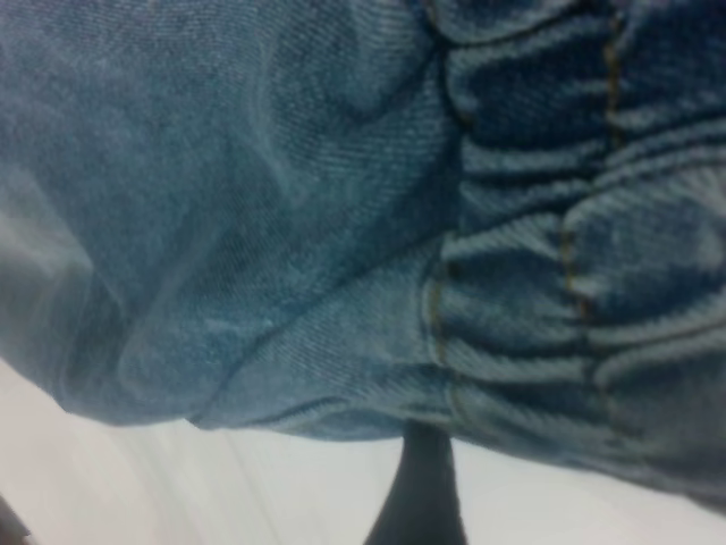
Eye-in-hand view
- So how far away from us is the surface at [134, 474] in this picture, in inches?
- That's 16.8 inches.
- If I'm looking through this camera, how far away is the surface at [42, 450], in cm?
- Looks like 55.4 centimetres.
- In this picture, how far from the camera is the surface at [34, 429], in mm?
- The surface at [34, 429] sits about 531 millimetres away.
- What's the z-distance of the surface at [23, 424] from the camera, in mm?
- It's 547 millimetres away.
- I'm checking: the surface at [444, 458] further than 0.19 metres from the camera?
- Nope
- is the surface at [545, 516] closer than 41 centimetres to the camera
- Yep
